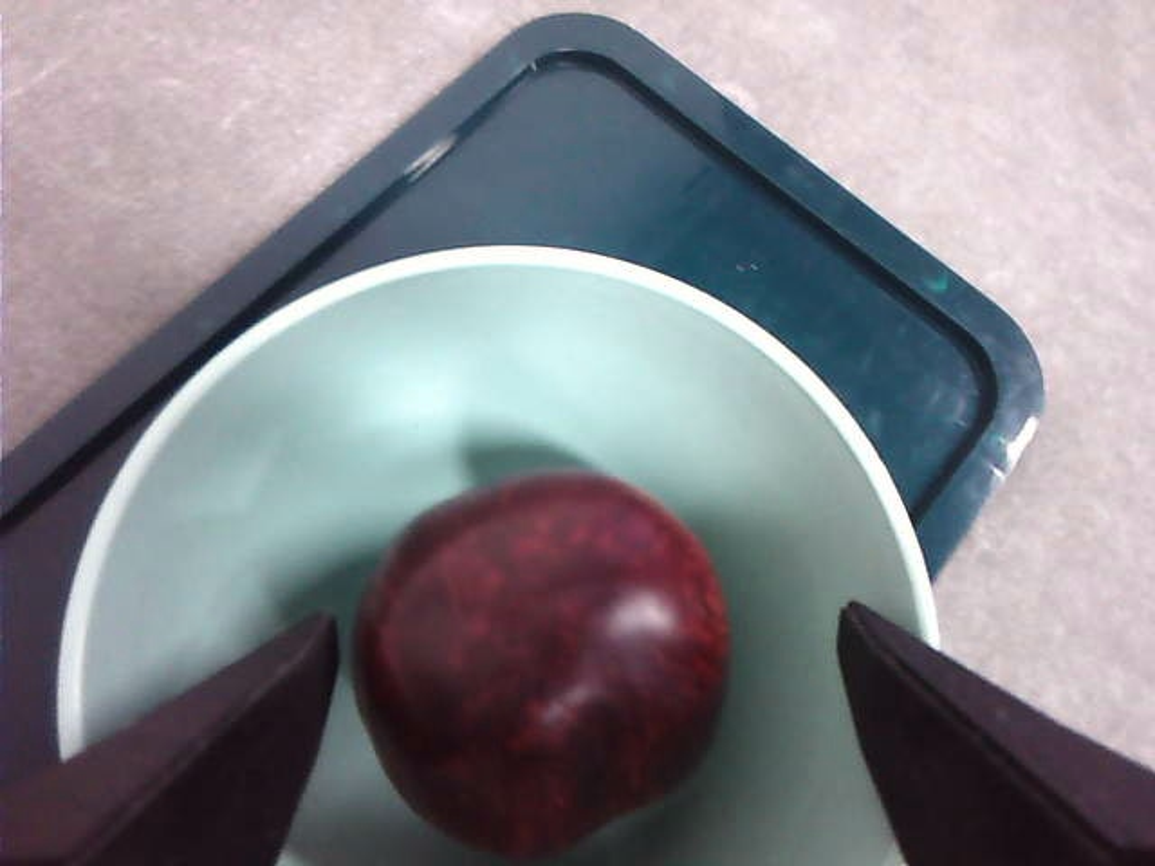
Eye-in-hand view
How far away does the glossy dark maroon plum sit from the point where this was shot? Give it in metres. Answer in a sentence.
As far as I can tell, the glossy dark maroon plum is 0.108 meters from the camera.
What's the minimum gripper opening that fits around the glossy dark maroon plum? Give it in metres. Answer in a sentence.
To grasp the glossy dark maroon plum, the gripper must open about 0.055 meters.
